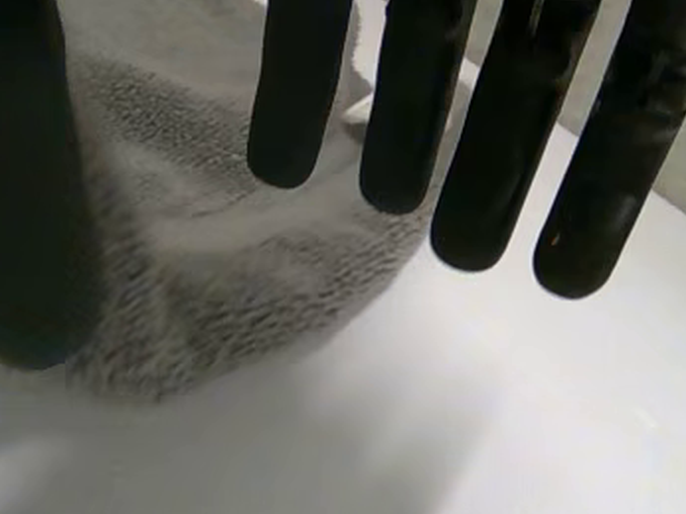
### Checking: how far is pixel column 609, row 352 from my camera right now? Roughly is fine. Write numbers in words.
thirteen inches

### Guess how far pixel column 681, row 339 is from the lens. Roughly is fine. Write numbers in words.
sixteen inches

### Work out whether pixel column 301, row 390 or pixel column 277, row 487 is the more distant one.
pixel column 301, row 390

### For my depth test, please say which of pixel column 611, row 22 and pixel column 431, row 507 is the farther object.
pixel column 611, row 22

### What's the camera depth reading for pixel column 485, row 319? Roughly is fine. Write numbers in words.
twelve inches

